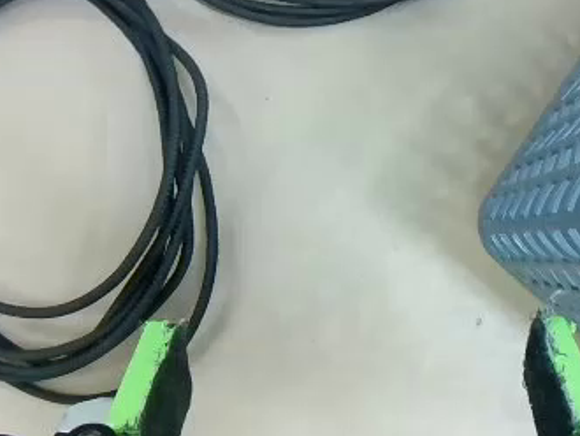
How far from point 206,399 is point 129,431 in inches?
5.77

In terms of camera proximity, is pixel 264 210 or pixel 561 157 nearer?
pixel 561 157

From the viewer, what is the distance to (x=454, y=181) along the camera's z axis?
263 mm

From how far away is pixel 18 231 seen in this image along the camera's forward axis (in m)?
0.249

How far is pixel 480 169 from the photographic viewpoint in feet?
0.865

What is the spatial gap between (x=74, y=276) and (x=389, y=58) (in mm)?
160

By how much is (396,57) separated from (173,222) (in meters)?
0.117

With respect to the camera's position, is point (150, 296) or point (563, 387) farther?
point (150, 296)

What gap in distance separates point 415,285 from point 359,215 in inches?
1.48

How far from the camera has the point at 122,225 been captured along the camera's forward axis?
252mm

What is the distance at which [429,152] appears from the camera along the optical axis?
0.262 meters

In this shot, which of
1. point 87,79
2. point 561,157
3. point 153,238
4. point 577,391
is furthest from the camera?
point 87,79

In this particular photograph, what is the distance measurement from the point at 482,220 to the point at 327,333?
79 millimetres

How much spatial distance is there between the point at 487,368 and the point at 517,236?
0.073 meters

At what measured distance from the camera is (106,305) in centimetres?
25.0

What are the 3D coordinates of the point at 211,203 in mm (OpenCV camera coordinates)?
(-30, -6, 245)

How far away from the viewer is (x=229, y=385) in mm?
253

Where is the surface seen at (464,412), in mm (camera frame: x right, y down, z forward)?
(73, 85, 259)

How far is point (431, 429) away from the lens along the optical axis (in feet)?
0.847

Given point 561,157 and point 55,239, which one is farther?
point 55,239

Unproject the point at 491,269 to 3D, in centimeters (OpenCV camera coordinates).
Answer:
(8.5, 2.3, 26.2)

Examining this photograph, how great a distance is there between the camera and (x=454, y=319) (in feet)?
0.854

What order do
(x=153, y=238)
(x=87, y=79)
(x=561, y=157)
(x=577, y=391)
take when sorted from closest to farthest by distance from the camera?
1. (x=577, y=391)
2. (x=561, y=157)
3. (x=153, y=238)
4. (x=87, y=79)
